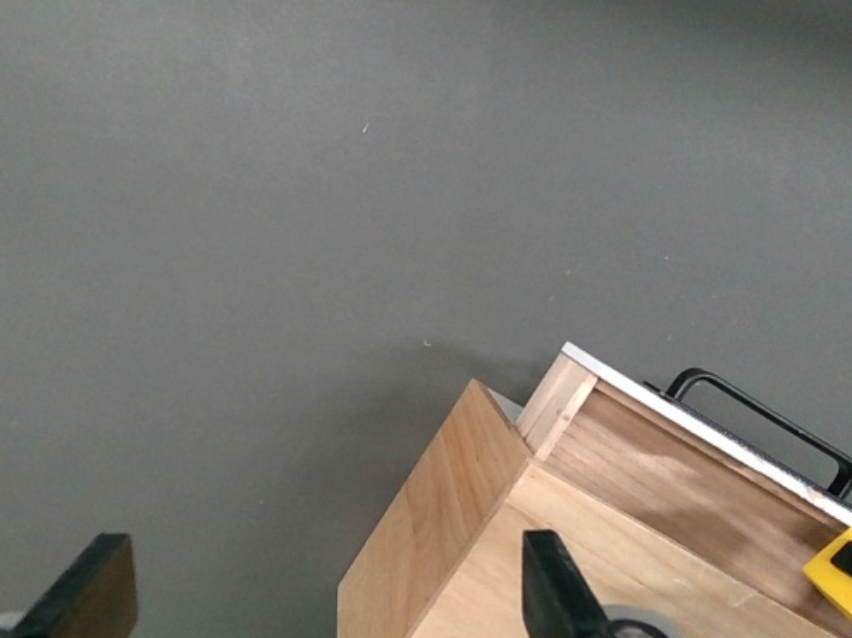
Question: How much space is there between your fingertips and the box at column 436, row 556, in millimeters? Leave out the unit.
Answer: 349

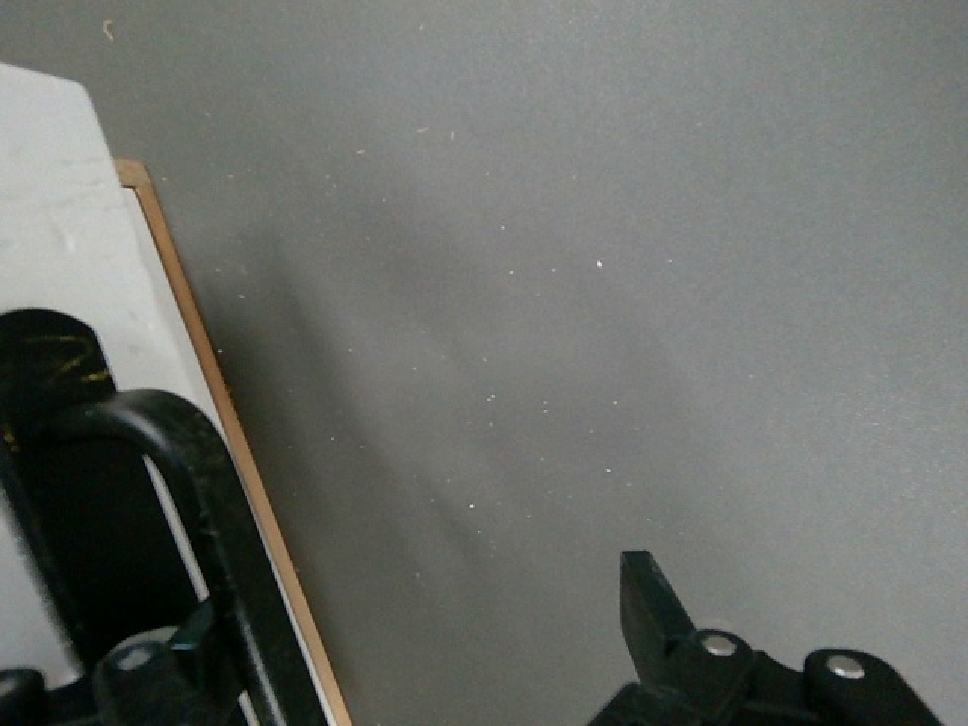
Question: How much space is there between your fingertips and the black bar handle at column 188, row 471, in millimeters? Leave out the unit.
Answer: 83

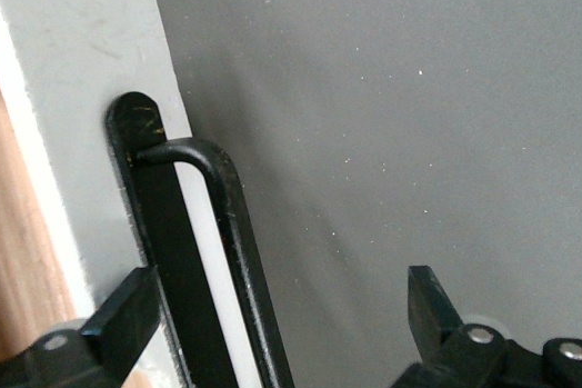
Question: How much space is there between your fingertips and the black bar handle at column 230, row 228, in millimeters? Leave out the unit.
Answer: 34

